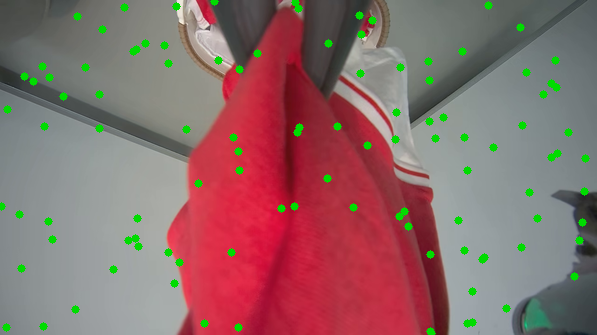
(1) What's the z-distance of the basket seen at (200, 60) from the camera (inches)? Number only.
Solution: 14
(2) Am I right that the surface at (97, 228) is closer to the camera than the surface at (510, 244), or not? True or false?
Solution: False.
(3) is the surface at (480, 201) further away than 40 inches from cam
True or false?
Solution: False.
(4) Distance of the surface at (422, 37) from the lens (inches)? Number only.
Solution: 19
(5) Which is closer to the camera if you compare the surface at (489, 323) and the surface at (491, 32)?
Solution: surface at (489, 323)
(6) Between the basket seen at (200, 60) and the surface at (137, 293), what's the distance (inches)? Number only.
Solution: 17
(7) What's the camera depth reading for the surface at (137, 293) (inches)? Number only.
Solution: 16
